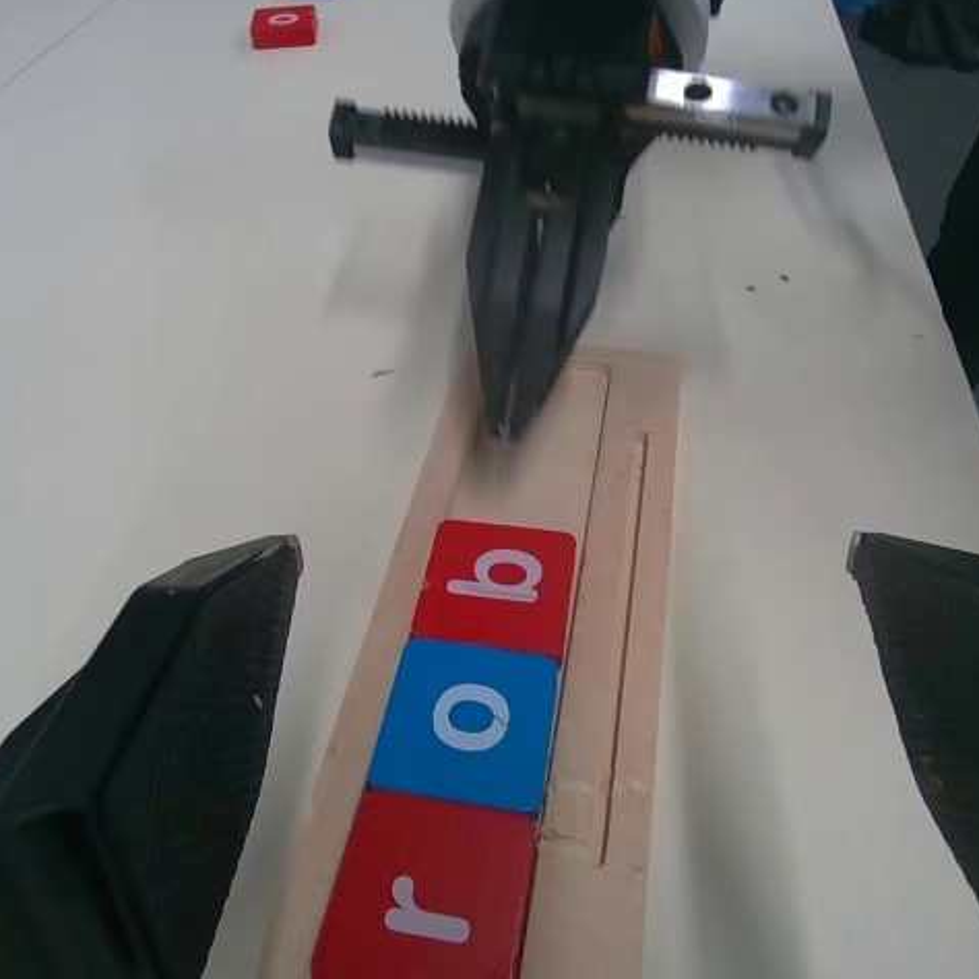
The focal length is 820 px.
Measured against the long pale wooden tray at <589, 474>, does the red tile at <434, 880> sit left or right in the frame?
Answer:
left
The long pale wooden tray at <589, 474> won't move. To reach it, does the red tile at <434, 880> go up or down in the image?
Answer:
up
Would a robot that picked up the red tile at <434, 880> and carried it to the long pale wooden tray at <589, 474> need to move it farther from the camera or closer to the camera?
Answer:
farther
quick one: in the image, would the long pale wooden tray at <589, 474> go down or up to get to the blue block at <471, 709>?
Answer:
down
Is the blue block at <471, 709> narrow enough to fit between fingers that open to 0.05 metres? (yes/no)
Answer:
yes
